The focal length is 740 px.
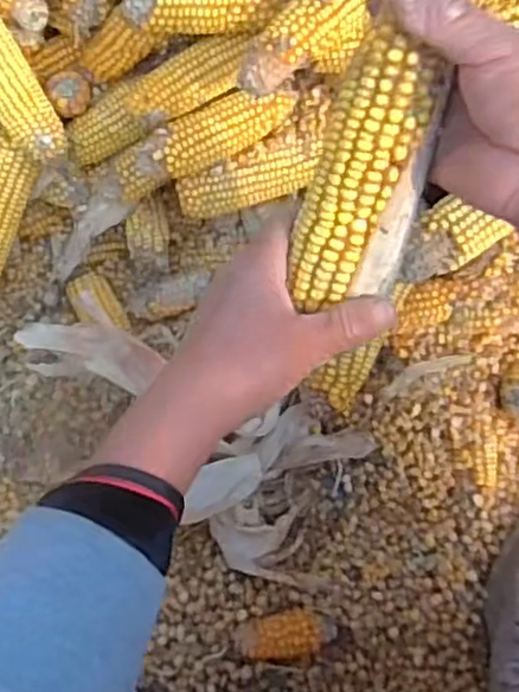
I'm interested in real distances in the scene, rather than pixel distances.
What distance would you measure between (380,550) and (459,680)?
11.1 centimetres

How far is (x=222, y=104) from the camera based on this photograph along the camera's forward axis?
2.005ft

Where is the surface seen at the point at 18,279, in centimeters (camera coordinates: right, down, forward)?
(-25.4, -7.1, 75.3)

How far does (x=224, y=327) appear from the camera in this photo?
352 millimetres

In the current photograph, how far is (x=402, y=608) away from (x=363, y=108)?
0.476m

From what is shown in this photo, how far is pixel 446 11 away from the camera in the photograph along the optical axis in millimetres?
292

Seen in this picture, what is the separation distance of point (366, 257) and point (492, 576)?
0.425 meters

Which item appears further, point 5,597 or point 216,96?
point 216,96

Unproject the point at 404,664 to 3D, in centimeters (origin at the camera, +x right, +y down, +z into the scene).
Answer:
(11.7, 25.6, 66.8)

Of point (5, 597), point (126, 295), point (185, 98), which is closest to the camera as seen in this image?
point (5, 597)

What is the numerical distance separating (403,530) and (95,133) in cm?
46.0

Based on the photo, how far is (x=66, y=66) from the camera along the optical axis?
0.688 meters

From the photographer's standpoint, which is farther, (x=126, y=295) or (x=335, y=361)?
(x=126, y=295)

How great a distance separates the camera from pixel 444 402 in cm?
70.5

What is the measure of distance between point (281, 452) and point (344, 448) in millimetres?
60

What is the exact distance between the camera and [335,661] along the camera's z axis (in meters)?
0.679

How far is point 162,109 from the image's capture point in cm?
60.7

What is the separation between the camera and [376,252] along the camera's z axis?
36.3 centimetres

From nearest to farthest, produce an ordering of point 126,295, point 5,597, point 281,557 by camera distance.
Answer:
point 5,597 < point 281,557 < point 126,295

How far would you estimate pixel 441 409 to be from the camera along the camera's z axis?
0.706 m

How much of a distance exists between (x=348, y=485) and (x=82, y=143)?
41.4 cm

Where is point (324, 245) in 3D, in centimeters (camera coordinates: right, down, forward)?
(3.2, -5.1, 36.7)
